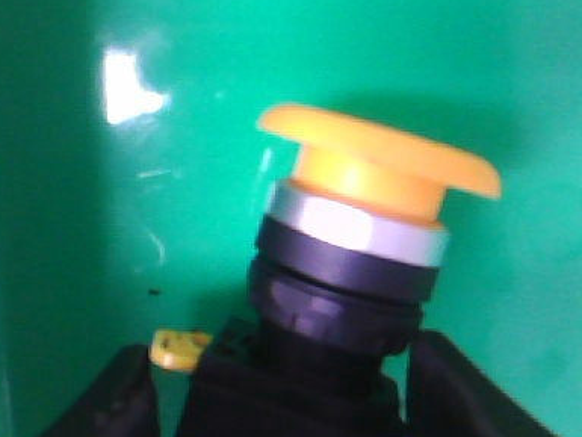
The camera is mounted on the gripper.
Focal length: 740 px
Is the surface at (460, 277) or is the button at pixel (378, 159) the farther one from the camera?

the surface at (460, 277)

Which is closer to where the photo was taken from, the surface at (393, 103) or the surface at (309, 170)?

the surface at (309, 170)

What distance separates the surface at (381, 67) from the camera, in inches?

about 5.1 in

With the surface at (375, 185) as zero, what's the depth of the surface at (109, 185), in inches?

about 1.1 in

how far away is the surface at (316, 421) from the camera in this shot
(in inches)

about 4.0 in

